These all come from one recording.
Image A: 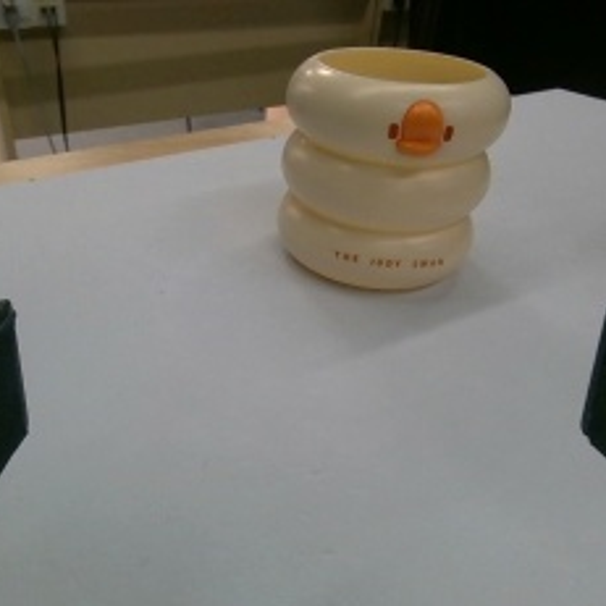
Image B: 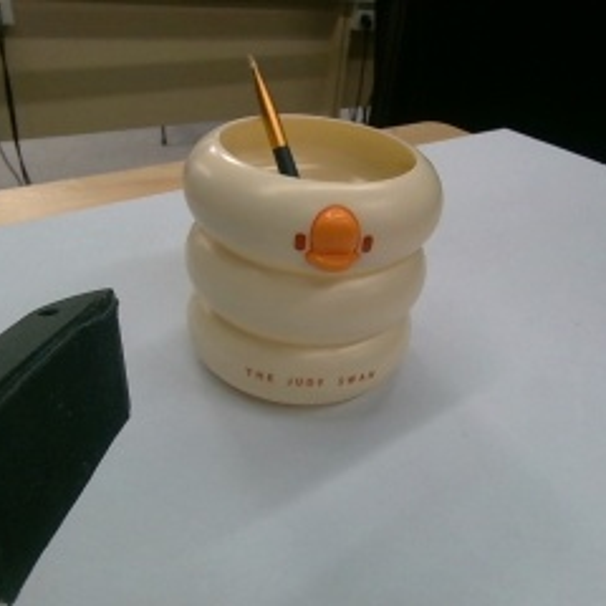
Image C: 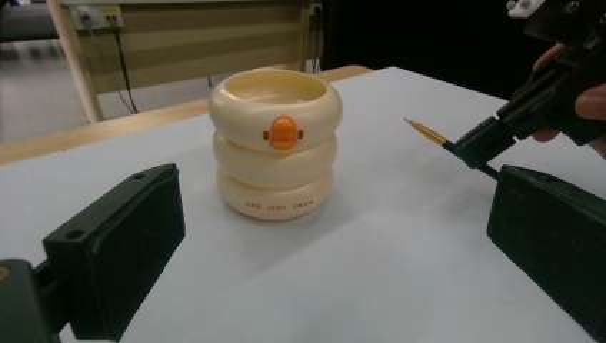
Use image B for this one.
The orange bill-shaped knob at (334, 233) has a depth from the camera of 7.1 inches.
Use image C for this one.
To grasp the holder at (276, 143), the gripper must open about 3.8 inches.
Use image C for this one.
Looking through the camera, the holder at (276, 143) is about 8.0 inches away.
